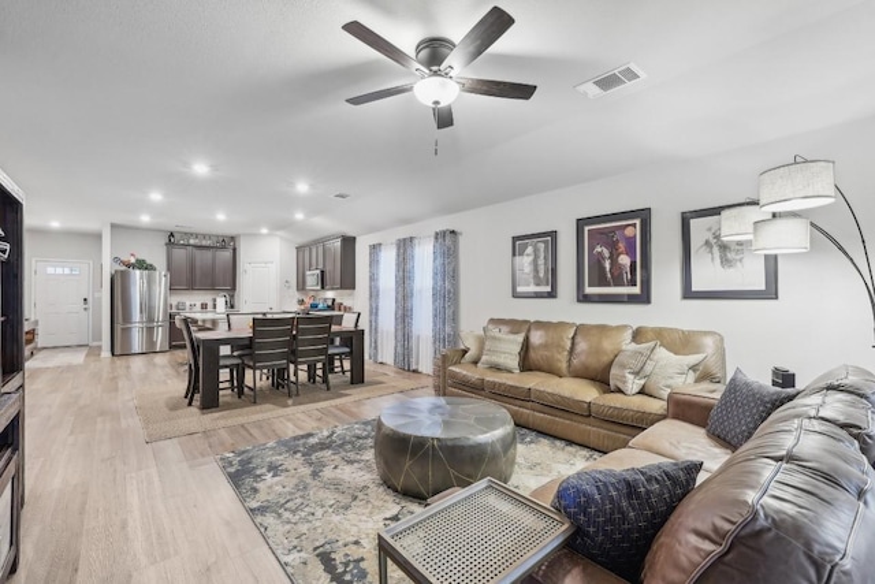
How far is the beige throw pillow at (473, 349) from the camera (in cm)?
454.3
